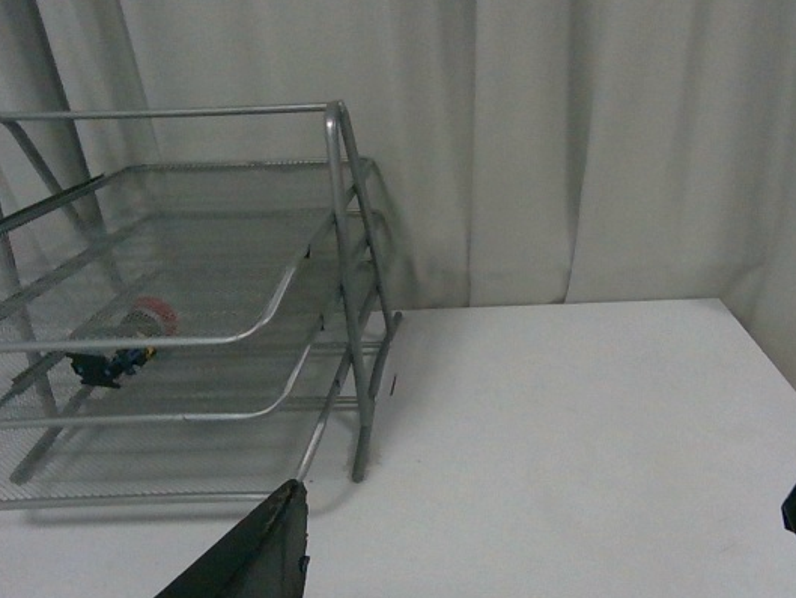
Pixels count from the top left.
- Quick one: is the rack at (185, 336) leftward of the tool tip?
= yes
- Looking down the gripper's axis, how far ahead of the tips is the rack (millimeters)?
= 243
